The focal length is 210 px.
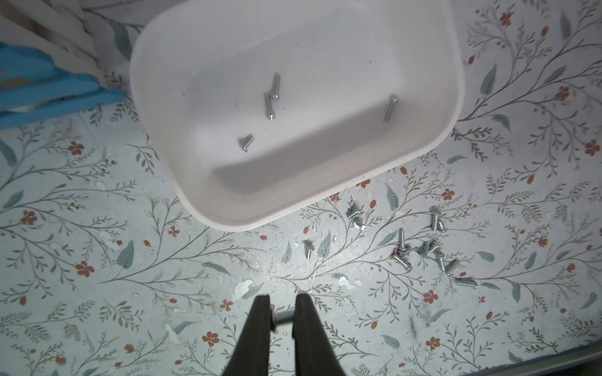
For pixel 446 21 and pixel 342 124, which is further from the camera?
pixel 342 124

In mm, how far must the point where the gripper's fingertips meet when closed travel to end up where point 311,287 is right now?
173

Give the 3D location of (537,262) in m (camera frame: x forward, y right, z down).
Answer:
(0.260, 0.308, 0.087)

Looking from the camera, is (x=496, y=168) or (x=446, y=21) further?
(x=496, y=168)

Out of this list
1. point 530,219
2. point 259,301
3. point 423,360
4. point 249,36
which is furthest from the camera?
point 423,360

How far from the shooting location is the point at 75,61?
0.169m

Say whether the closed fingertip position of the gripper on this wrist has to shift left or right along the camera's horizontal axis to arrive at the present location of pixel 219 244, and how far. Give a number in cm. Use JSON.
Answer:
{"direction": "left", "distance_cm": 7.9}

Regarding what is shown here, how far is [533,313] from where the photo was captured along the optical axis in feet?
0.886

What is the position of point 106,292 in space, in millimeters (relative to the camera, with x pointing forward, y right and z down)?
(245, -210, 115)

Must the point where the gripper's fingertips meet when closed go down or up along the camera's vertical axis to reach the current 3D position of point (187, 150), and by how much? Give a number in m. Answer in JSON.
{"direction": "up", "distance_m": 0.083}

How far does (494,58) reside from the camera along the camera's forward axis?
224 mm

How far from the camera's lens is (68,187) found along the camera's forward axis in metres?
0.227

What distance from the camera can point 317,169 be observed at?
23.2 cm

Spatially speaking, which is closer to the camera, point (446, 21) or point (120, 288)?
point (446, 21)

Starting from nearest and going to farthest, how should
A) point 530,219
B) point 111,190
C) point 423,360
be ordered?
point 111,190 → point 530,219 → point 423,360

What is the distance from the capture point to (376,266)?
254mm

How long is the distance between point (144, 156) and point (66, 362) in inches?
10.17

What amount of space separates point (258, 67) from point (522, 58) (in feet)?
0.923

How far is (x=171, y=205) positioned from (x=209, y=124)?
0.095m

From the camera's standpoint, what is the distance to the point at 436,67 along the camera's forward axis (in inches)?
7.24

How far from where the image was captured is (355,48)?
0.213 metres

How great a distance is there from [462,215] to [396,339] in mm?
167

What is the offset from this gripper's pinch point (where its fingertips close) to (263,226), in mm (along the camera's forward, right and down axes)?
(147, -28, -8)

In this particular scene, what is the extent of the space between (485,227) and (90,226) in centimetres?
45.5

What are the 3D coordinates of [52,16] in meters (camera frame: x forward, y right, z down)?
(0.171, -0.192, -0.131)

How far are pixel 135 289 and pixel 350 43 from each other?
34.7cm

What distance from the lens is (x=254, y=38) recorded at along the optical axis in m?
0.206
